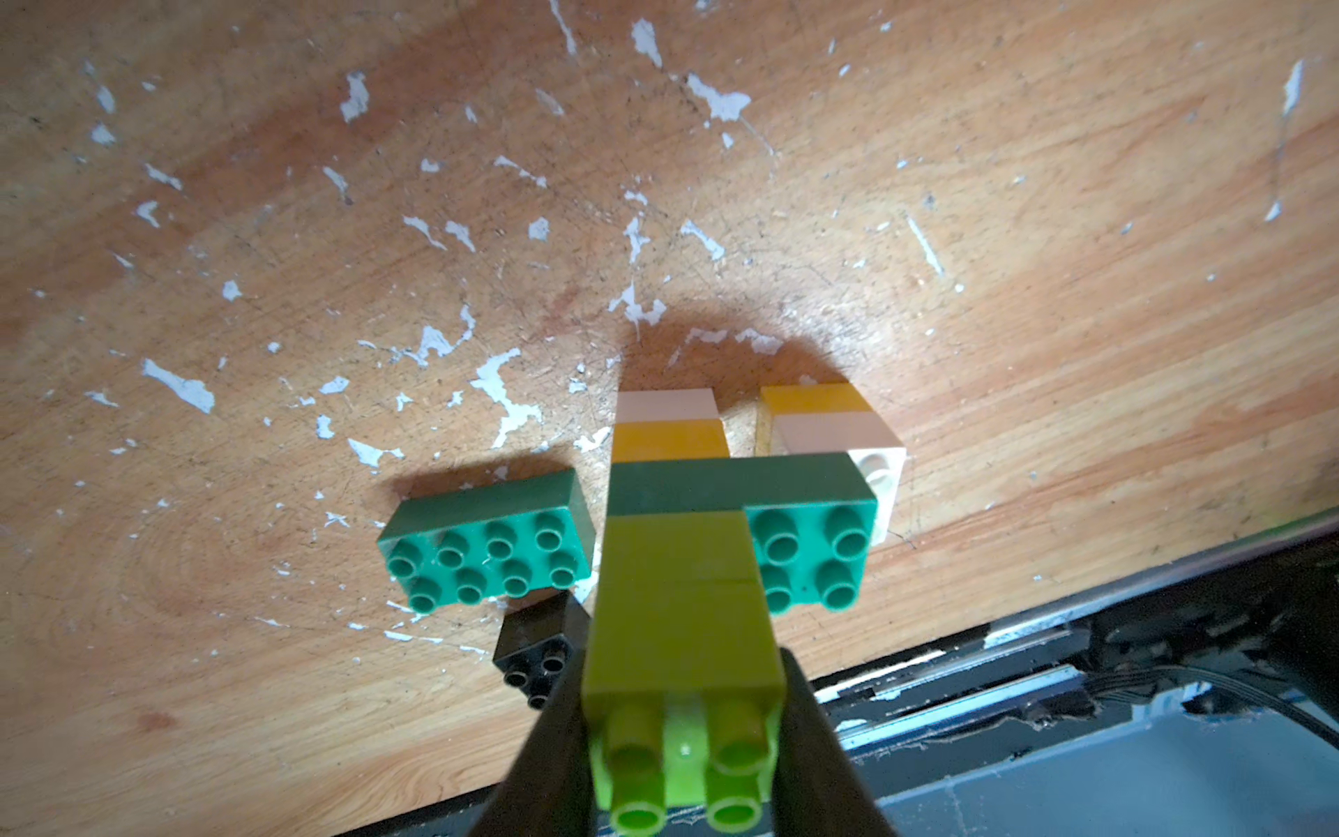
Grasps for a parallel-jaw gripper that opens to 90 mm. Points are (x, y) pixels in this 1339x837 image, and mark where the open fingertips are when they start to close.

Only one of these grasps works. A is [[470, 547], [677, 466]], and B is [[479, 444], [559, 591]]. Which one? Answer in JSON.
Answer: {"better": "B", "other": "finger_hits_object"}

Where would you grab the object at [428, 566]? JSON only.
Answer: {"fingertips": [[374, 528], [614, 508]]}

